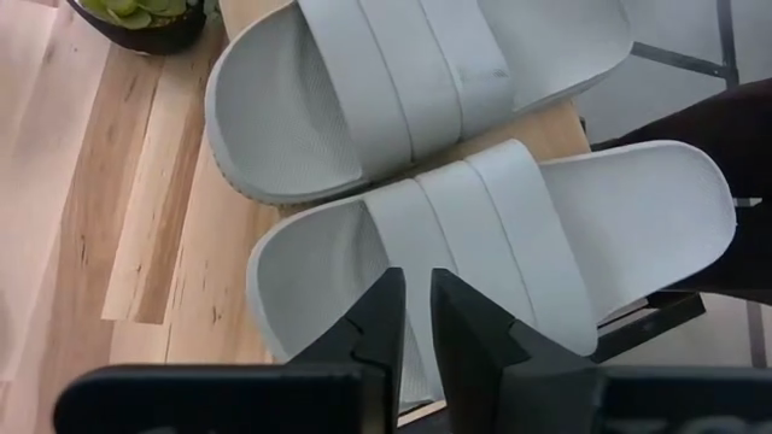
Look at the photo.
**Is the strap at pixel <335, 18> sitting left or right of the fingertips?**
Left, that's it.

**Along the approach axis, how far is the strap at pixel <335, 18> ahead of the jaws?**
Around 0.090 m to go.

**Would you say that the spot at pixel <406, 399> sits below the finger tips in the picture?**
Yes.

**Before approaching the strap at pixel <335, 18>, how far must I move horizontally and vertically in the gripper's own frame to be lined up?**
It's 0.033 m left and 0.080 m up in the gripper's frame.

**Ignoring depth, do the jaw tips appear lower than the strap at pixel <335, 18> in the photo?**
Yes.

